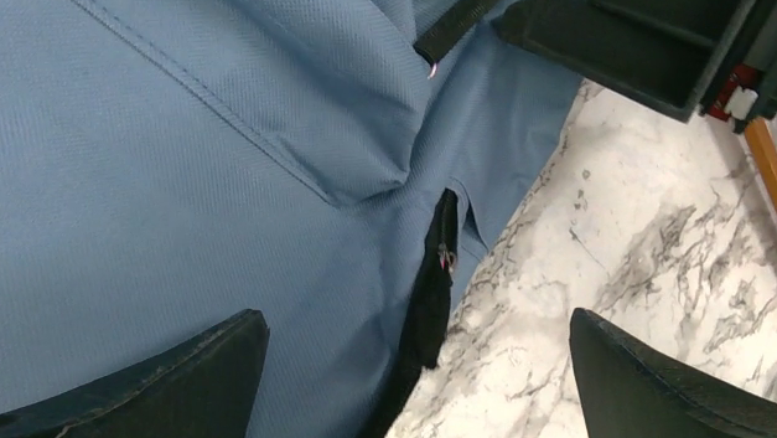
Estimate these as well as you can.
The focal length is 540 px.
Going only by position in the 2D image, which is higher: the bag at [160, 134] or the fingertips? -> the bag at [160, 134]
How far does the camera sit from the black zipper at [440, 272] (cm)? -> 18.9
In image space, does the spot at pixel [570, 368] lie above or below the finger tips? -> below
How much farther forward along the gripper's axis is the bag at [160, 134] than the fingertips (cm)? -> 4.6
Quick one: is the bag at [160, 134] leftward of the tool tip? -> yes
